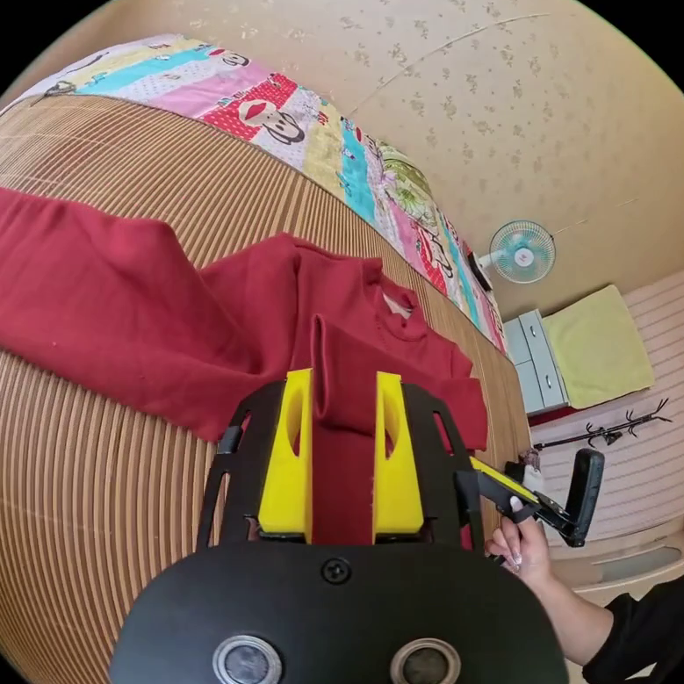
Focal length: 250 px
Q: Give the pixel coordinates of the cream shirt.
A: I don't see any cream shirt in this image.
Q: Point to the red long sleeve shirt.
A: (x=186, y=317)
